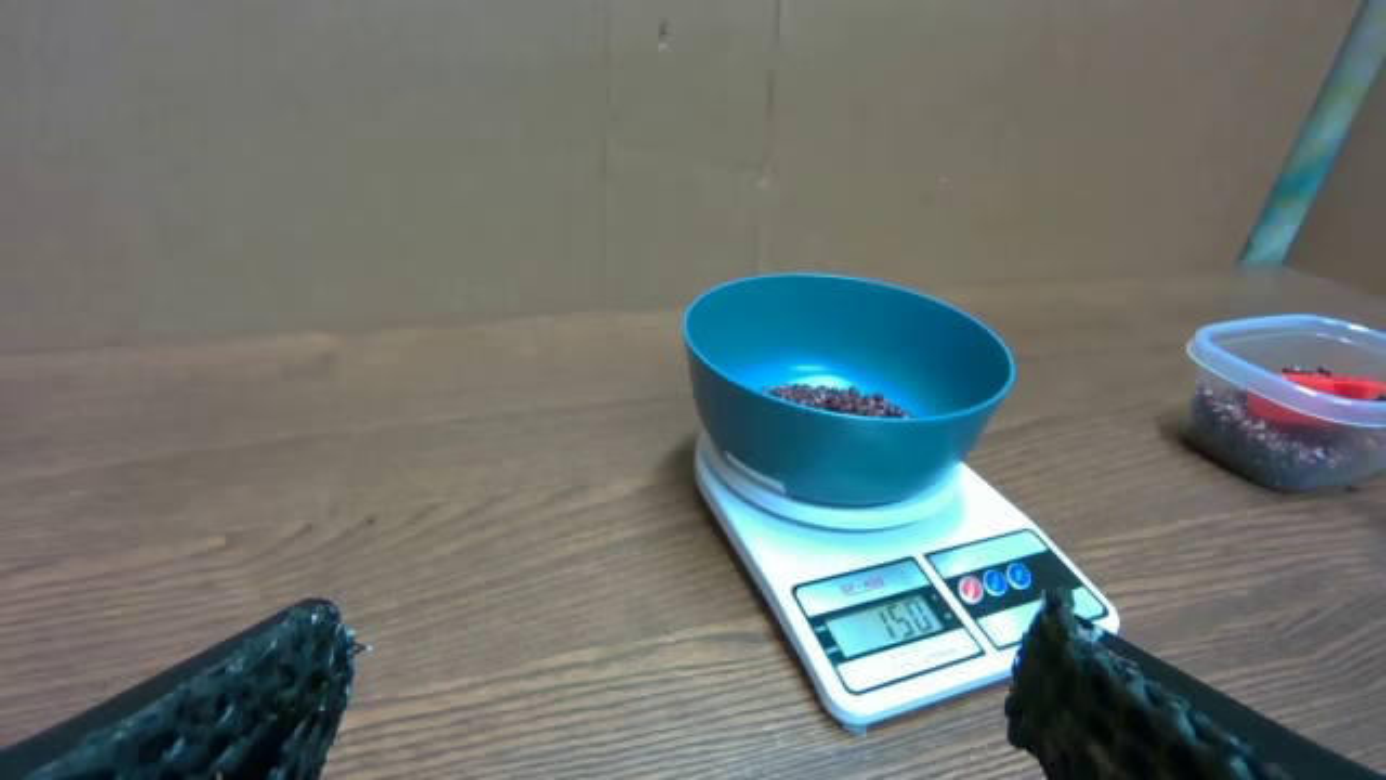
Starting at the middle of the photo, does the path to the white scale @ column 901, row 583 head away from or towards the right border? Answer in JSON. -> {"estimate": "towards"}
If the white scale @ column 901, row 583 were nudged away from the picture's centre line, which way would it travel, left or right? Answer in JSON. -> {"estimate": "right"}
